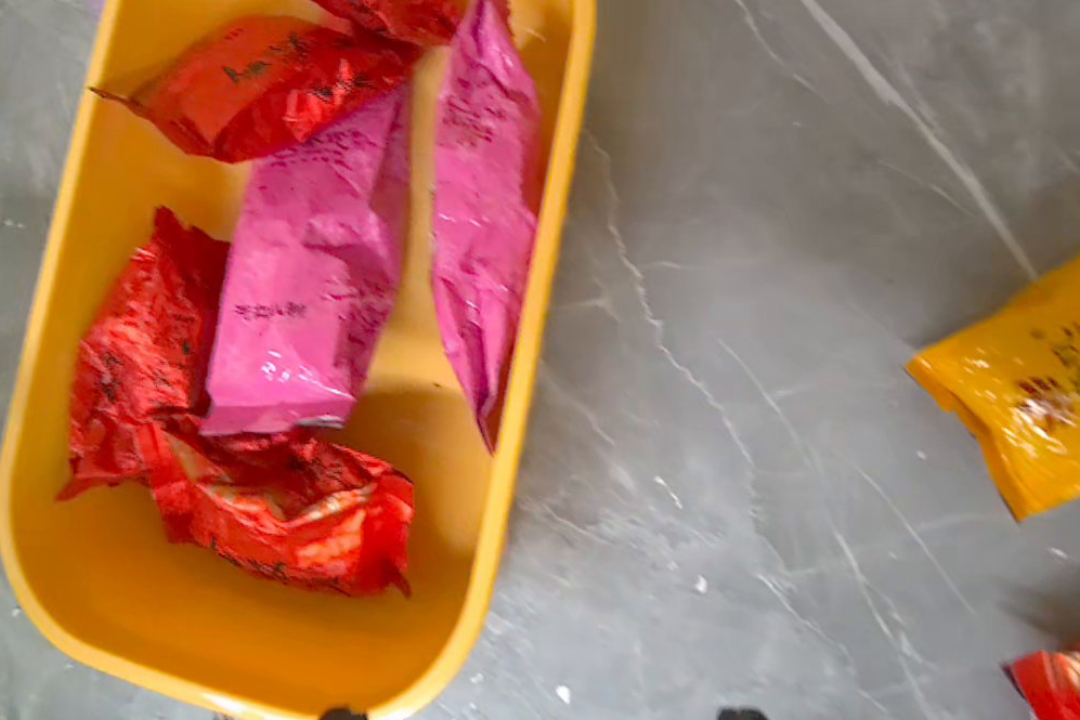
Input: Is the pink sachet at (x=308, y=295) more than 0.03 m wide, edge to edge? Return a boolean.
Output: true
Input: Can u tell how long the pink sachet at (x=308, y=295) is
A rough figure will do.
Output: 0.10 m
